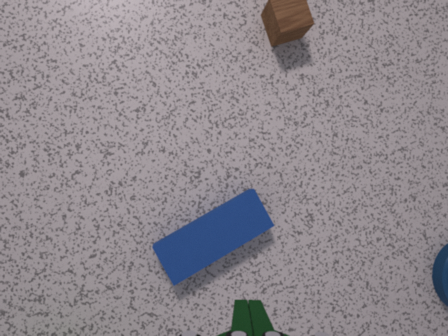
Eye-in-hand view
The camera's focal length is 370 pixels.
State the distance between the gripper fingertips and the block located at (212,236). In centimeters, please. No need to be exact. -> 24 centimeters
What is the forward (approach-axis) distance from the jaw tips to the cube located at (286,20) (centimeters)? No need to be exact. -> 25 centimeters
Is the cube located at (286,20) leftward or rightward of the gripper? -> right
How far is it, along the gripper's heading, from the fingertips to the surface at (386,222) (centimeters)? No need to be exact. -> 29 centimeters
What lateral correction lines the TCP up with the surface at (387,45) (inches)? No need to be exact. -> right 8 inches
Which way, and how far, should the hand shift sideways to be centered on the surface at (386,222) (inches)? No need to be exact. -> right 7 inches
